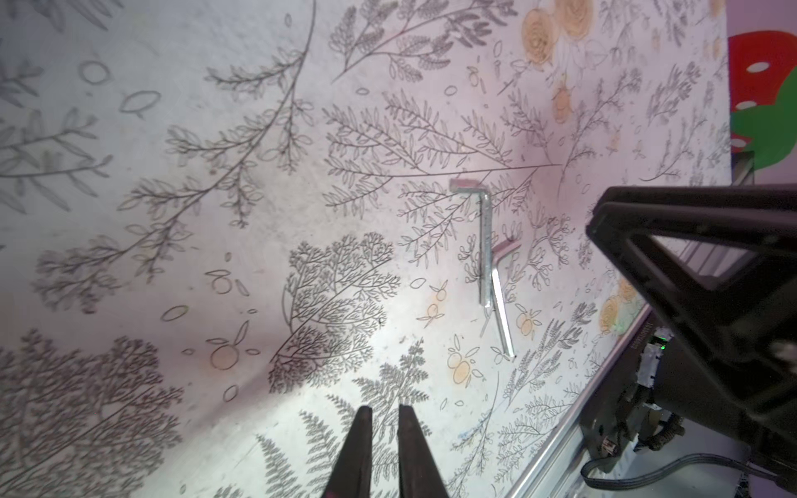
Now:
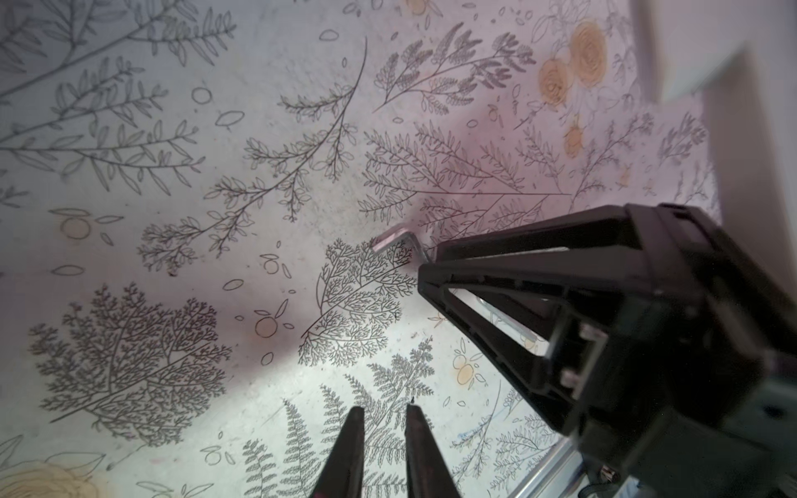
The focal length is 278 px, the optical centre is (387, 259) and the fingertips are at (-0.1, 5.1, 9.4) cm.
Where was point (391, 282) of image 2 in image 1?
[371, 285]
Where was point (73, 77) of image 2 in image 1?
out of view
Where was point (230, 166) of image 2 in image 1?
[149, 165]
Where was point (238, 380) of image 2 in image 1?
[196, 424]
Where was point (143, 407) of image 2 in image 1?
[74, 477]
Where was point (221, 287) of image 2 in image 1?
[158, 318]
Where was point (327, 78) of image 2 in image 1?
[267, 42]
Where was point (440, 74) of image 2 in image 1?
[409, 32]
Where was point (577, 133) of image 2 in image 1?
[565, 95]
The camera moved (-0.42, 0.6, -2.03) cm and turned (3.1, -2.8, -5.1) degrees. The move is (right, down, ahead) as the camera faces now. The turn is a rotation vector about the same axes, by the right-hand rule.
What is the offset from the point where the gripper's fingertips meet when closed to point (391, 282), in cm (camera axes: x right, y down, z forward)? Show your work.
Match in image 1: (371, 285)
Lens distortion: small
With the camera's turn undone = (371, 285) rotated by (-3.1, 2.8, 5.1) degrees = (382, 299)
Shift in y = 299 - 282 = 17 px
Pixels from centre = 299 - 259 = 40 px
Depth = (focal length × move down - pixels from centre × move ahead) / shift = (278 × 0.6 - 40 × (-2.03)) / 17 = (166.8 - (-81.2)) / 17 = 248 / 17 = 14.6 cm
Right of the camera = (x - centre x) × depth / focal length = (391 - 387) × 14.6 / 278 = 0.2 cm
Down from the camera = (y - centre y) × depth / focal length = (282 - 259) × 14.6 / 278 = 1.2 cm
From the fingertips = (right, down, depth) - fingertips = (0.2, 1.2, 14.6) - (-0.1, 5.1, 9.4) = (0.3, -3.9, 5.2) cm
Between the fingers? no
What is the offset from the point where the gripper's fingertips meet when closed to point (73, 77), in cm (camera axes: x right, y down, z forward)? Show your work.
Match in image 1: out of view, so can't triangulate
Depth ≈ 9.3 cm
Right of the camera ≈ -10.5 cm
Down from the camera ≈ -5.8 cm
From the fingertips = (right, down, depth) - fingertips = (-10.5, -5.8, 9.3) - (-0.1, 5.1, 9.4) = (-10.4, -10.9, -0.1) cm
Between the fingers? no
